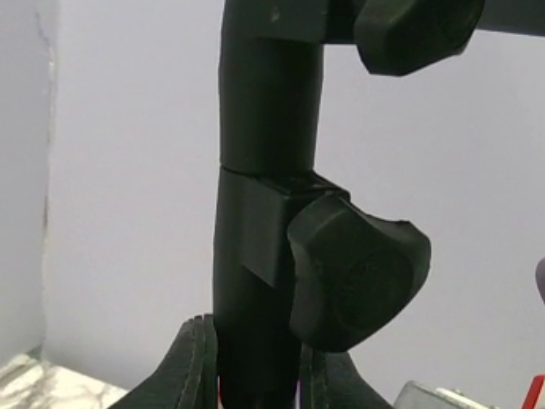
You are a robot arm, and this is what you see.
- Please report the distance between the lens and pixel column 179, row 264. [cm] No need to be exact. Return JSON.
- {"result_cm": 74}
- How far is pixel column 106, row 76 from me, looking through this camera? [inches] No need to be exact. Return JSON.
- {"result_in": 29}
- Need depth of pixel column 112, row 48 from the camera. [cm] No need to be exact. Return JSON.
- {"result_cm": 71}
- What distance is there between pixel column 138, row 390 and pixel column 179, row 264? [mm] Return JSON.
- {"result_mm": 655}
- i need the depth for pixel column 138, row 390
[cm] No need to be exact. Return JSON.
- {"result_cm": 10}
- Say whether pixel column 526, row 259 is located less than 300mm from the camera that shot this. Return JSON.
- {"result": false}
